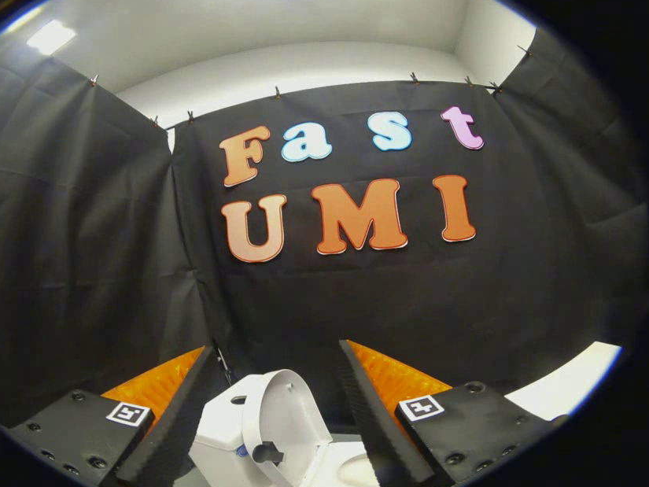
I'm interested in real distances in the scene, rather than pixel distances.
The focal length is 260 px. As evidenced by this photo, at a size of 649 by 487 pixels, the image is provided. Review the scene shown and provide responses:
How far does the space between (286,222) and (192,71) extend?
1541mm

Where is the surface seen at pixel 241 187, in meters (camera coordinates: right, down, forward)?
(-0.392, -0.314, 1.175)

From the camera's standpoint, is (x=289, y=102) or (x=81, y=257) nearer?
(x=81, y=257)

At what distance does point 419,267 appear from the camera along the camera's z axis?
3.401 feet

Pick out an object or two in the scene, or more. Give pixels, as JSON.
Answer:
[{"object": "small white toilet", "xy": [230, 440]}]

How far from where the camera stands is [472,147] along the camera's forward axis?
3.375ft

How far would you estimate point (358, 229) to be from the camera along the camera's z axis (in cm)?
108.0

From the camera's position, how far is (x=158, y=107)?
4.261 feet

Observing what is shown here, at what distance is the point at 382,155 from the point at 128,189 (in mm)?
1153

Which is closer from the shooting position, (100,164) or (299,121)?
(100,164)

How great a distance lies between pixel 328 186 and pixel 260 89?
0.820 meters

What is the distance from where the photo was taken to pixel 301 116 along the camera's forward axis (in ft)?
3.779

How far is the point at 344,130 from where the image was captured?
111.7cm

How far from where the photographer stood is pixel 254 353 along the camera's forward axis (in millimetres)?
1142

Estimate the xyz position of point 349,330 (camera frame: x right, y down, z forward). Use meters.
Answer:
(0.121, 0.428, 1.065)

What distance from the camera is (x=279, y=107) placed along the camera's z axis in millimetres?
1175

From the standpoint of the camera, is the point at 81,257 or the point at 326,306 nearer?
the point at 81,257

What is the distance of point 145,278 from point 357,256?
940mm
